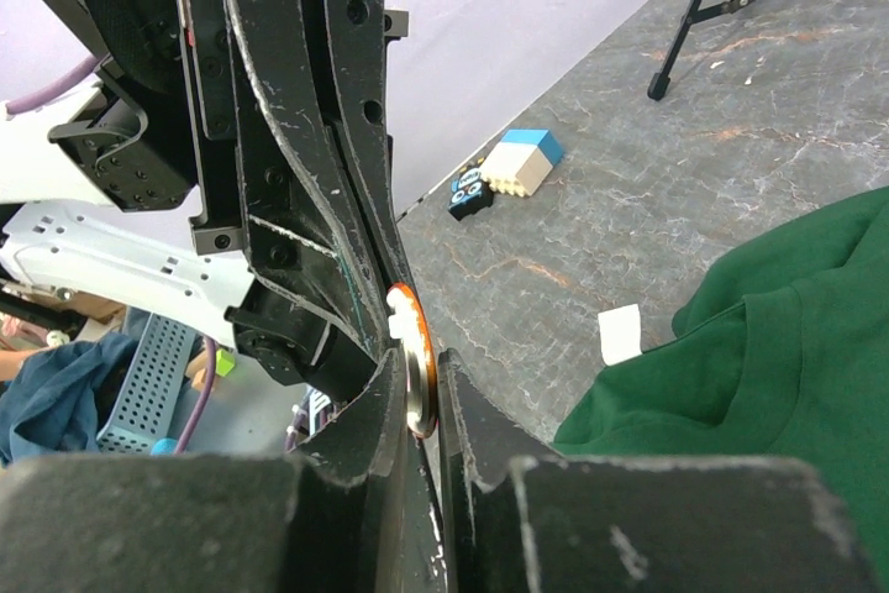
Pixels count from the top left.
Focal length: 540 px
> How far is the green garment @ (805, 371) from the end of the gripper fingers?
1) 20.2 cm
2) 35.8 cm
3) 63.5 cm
1)
